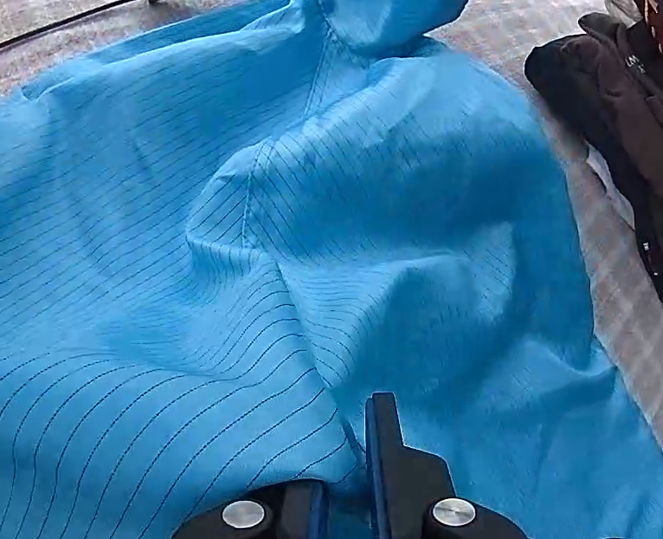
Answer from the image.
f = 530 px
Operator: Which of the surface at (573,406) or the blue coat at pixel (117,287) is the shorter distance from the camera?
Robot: The blue coat at pixel (117,287).
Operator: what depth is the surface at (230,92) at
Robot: Around 26.0 cm.
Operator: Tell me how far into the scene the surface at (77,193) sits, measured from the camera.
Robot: Around 21.6 cm.
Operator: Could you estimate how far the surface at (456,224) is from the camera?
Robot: Around 25.7 cm.
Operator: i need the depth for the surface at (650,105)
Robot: Around 34.5 cm.
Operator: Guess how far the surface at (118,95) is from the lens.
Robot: Around 23.1 cm.
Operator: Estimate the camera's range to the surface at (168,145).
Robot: Around 23.9 cm.
